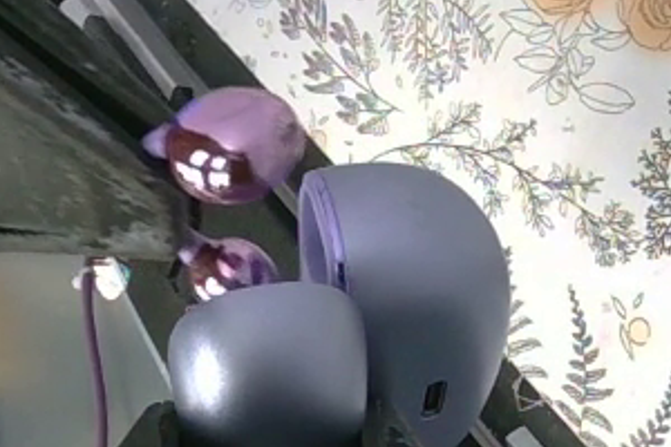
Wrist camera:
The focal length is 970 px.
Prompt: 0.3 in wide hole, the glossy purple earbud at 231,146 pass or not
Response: no

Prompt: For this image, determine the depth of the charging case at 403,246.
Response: about 5.1 in

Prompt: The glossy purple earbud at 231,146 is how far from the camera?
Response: about 5.0 in

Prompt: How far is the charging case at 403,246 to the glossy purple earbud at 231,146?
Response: about 1.0 in

